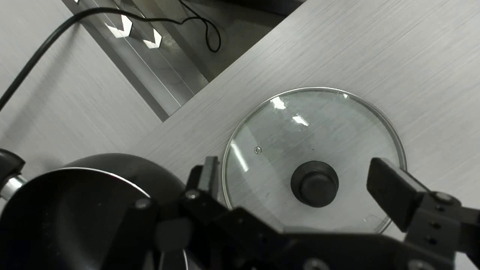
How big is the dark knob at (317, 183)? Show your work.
True size ≈ 5.7 cm
Edges: (292, 175), (337, 190)
Size in pixels = √((337 − 292)² + (190 − 175)²) = 47 px
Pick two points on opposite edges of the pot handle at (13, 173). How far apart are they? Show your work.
True size ≈ 5.2 cm
Edges: (13, 152), (13, 195)
Size in pixels = 195 − 152 = 43 px
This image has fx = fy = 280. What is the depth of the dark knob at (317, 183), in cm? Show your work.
Distance = focal length × true size ÷ size in pixels = 280 × 5.7 ÷ 47 = 34.0 cm
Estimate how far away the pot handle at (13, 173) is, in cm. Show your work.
Distance = focal length × true size ÷ size in pixels = 280 × 5.2 ÷ 43 = 33.9 cm
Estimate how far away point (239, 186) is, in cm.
40.7
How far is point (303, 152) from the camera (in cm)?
38.7
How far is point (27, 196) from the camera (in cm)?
34.4
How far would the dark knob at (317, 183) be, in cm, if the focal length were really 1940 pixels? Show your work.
Distance = focal length × true size ÷ size in pixels = 1940 × 5.7 ÷ 47 = 235.3 cm
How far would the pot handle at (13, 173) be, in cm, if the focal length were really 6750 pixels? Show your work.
Distance = focal length × true size ÷ size in pixels = 6750 × 5.2 ÷ 43 = 816.3 cm
